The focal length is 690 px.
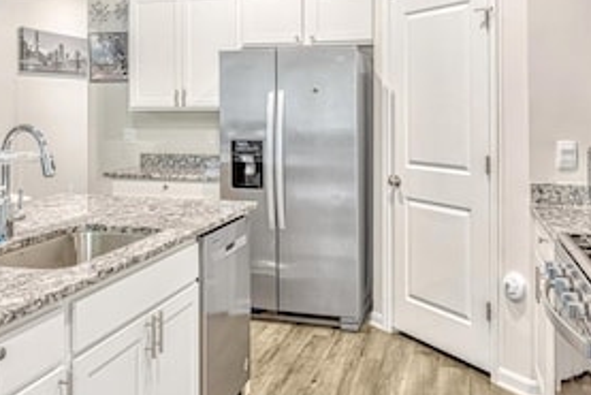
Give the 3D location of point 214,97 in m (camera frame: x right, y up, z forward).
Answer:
(-0.59, 0.72, 4.91)

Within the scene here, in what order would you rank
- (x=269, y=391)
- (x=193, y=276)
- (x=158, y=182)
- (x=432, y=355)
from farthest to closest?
(x=158, y=182) → (x=432, y=355) → (x=269, y=391) → (x=193, y=276)

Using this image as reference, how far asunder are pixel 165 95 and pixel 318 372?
7.97 ft

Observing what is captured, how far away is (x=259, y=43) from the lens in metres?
4.80

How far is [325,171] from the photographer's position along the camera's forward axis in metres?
4.31

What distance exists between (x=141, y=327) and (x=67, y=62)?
5.47 metres

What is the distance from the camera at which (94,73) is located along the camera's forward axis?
5.34 m

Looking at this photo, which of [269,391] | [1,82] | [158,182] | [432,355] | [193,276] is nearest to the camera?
[193,276]

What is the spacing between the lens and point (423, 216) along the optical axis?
4.01 metres

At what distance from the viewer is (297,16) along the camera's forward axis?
15.5ft

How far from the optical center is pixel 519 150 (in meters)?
3.40

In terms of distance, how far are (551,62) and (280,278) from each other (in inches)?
80.6

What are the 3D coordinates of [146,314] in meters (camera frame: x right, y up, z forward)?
(-0.47, -0.36, 2.11)

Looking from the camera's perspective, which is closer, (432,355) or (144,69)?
(432,355)

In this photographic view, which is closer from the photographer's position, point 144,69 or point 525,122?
point 525,122

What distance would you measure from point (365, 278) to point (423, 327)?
0.56 m

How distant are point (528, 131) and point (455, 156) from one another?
49 cm

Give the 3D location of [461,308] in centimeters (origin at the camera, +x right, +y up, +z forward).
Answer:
(86, -58, 376)

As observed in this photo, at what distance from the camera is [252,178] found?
14.6 feet

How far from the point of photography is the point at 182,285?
2.40 metres

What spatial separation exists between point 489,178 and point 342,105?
1.08 metres

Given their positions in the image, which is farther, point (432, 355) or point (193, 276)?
point (432, 355)

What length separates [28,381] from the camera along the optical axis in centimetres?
150
